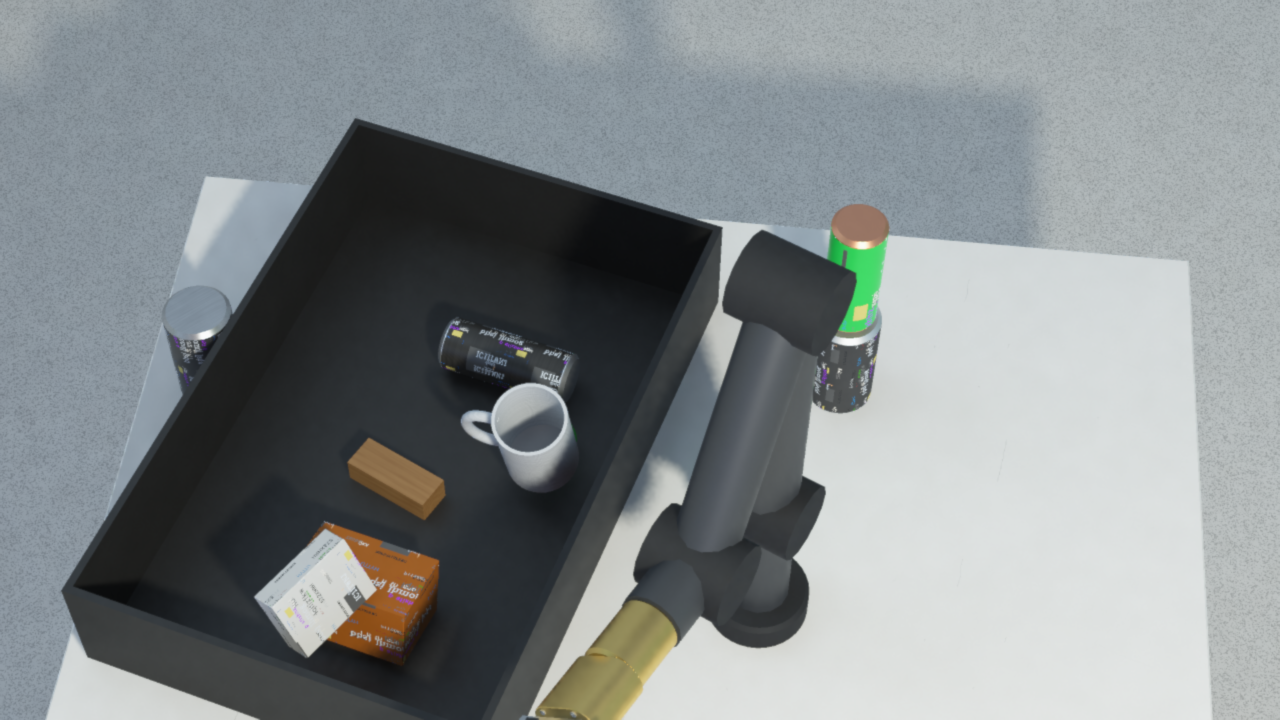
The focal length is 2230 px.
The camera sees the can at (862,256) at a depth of two hundred three centimetres.
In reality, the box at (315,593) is nine centimetres wide.
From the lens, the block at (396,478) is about two hundred thirteen centimetres away.
